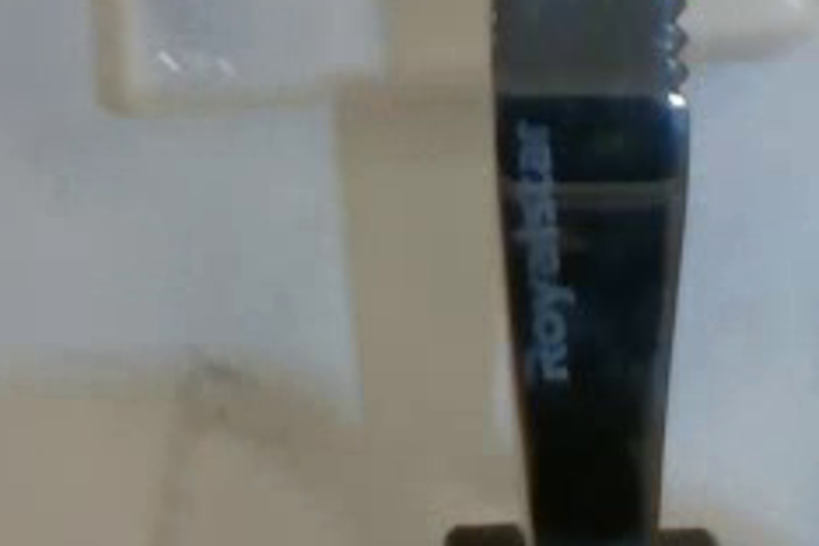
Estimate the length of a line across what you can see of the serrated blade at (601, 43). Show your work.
Actual span ≈ 1.4 cm
Endpoints: (496, 49), (682, 40)
Span in the image = √((682 - 496)² + (49 - 40)²) = 186 px
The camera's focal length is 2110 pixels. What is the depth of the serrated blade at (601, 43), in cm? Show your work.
Distance from the camera = focal length · actual span / span in the image = 2110 · 1.4 / 186 = 15.9 cm
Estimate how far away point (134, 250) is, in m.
0.244
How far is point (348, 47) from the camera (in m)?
0.228
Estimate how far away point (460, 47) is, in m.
0.227
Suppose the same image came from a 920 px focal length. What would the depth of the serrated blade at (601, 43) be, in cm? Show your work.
Distance from the camera = focal length · actual span / span in the image = 920 · 1.4 / 186 = 6.9 cm
